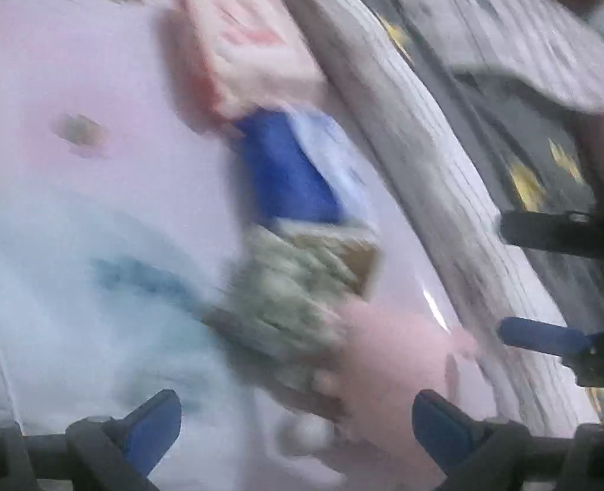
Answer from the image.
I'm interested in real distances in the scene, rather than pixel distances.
point-to-point distance the spot at 490,176–the spot at 310,378 - 29 cm.
the spot at 218,133 depth estimate - 38 cm.
the spot at 490,176 depth (from camera) - 43 cm.
the spot at 150,237/the spot at 412,42 farther from lens - The spot at 412,42.
the spot at 196,79 distance to camera - 38 cm.
measured distance the spot at 150,237 to the spot at 412,42 - 39 cm.
the spot at 196,79 ↔ the spot at 302,366 distance - 27 cm.
